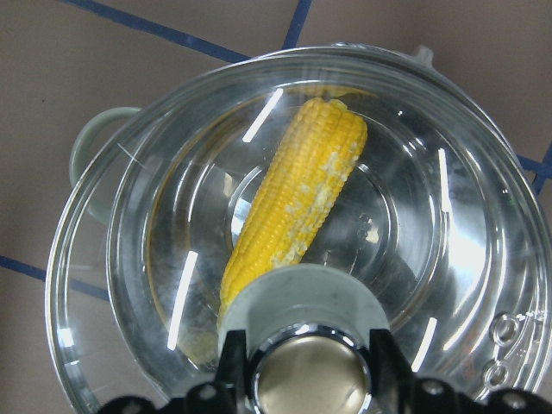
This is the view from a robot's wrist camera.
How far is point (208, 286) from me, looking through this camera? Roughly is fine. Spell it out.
twenty-seven centimetres

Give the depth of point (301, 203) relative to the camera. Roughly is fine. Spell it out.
twenty-six centimetres

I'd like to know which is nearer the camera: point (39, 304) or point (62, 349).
point (62, 349)

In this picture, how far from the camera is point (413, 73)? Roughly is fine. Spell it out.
twenty centimetres

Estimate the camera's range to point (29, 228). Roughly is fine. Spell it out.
thirty-six centimetres

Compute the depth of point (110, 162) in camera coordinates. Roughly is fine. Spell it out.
nineteen centimetres

